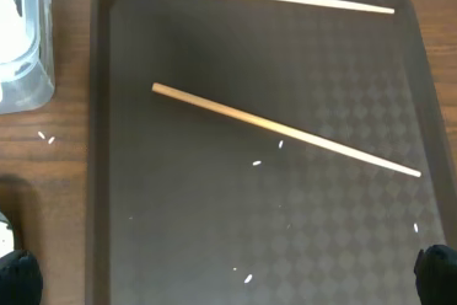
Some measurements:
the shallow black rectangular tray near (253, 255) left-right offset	right: 0.7 inches
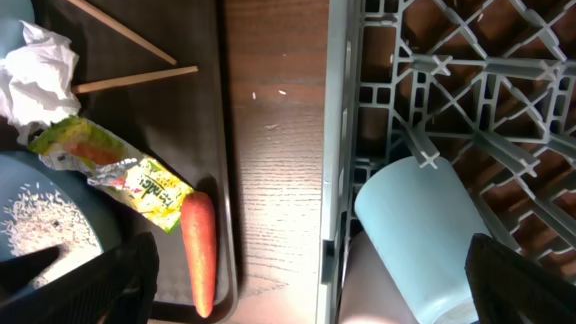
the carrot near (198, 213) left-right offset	left: 4.2 inches
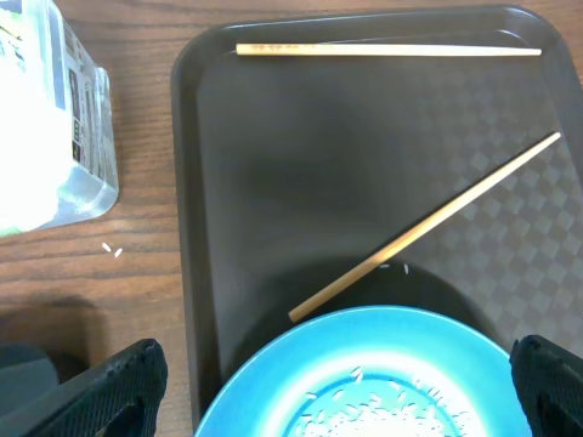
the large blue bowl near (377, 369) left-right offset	right: 0.9 inches
